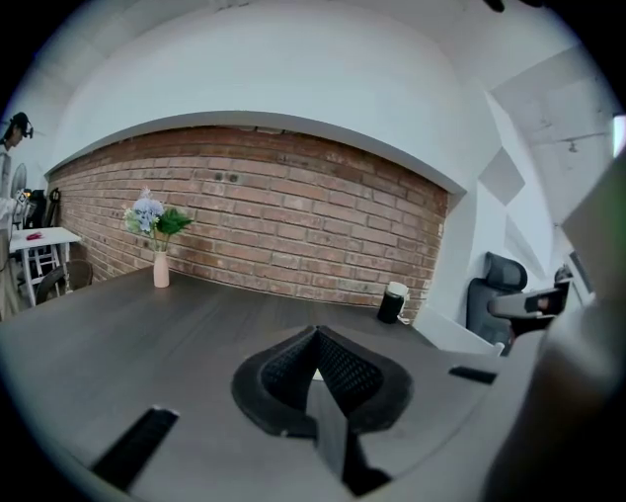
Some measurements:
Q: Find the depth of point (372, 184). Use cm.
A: Around 59.4 cm.
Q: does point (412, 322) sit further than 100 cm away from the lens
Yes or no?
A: No
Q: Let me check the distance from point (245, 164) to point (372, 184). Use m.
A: 0.546 m
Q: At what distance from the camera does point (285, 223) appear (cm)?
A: It's 58.1 cm away.
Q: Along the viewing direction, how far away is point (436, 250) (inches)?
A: Its depth is about 26.3 in.
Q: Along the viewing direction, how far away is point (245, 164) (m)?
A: The depth is 0.533 m.
